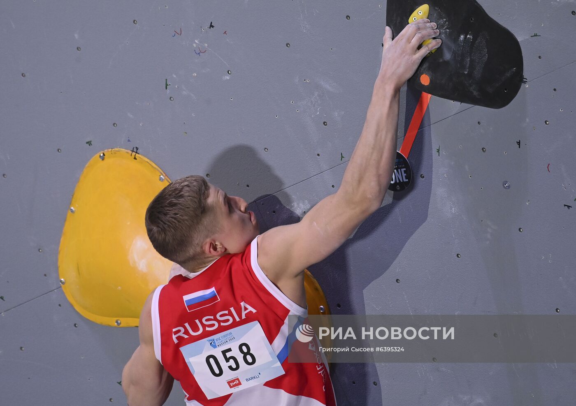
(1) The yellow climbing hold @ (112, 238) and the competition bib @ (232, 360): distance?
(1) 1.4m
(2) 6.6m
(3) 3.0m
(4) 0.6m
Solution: (4) 0.6m
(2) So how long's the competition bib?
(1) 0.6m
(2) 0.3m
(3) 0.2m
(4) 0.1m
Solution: (3) 0.2m
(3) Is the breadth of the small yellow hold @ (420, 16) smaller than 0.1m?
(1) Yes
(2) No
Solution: (1) Yes
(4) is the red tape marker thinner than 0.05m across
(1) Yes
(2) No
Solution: (1) Yes
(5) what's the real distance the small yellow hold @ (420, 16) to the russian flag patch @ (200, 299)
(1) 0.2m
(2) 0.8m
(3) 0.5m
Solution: (2) 0.8m
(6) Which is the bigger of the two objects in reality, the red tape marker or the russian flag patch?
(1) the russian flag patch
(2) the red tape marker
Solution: (2) the red tape marker
